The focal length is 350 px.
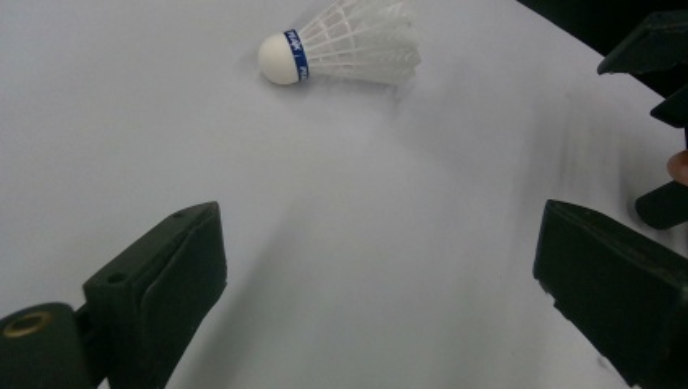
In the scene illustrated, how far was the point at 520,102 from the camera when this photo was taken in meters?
0.252

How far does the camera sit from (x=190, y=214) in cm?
8.4

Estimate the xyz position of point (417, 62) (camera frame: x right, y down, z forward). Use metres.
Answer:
(0.039, -0.070, 0.186)

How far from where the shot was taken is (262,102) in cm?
18.8

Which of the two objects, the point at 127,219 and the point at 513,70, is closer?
the point at 127,219

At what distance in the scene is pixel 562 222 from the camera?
7.4cm

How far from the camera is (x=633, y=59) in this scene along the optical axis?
0.146 metres

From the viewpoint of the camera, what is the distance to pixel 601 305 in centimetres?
6.5

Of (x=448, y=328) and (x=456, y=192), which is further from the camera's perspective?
(x=456, y=192)

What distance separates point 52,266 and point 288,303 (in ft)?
0.289

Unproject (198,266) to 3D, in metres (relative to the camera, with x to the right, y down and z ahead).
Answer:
(-0.033, 0.016, 0.080)

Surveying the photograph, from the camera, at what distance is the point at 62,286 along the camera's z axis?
0.127 metres

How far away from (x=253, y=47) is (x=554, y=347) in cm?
22.7

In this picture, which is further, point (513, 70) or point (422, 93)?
point (513, 70)

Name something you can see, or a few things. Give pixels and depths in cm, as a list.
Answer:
- shuttlecock [341, 44]: 17.9 cm

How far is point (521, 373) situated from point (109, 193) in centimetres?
20.0

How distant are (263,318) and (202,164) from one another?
75mm

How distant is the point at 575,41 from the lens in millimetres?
309
